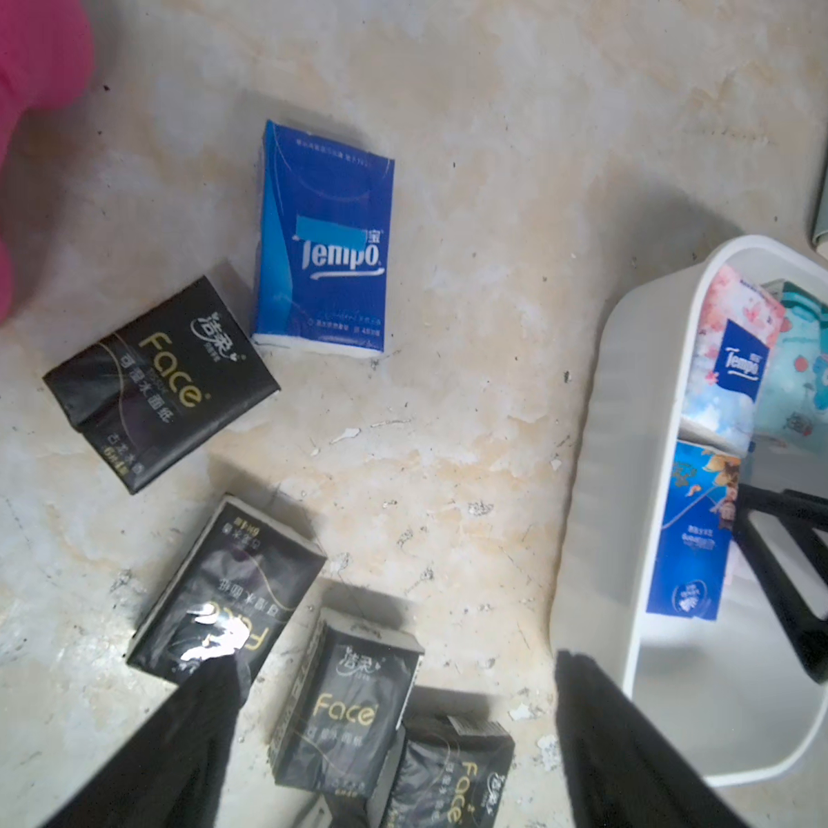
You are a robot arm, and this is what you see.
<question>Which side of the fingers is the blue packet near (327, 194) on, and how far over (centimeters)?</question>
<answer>left: 3.0</answer>
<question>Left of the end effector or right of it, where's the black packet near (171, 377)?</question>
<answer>left</answer>
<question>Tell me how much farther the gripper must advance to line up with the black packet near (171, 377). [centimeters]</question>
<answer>8.7</answer>
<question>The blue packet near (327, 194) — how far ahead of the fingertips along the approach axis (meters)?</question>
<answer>0.128</answer>
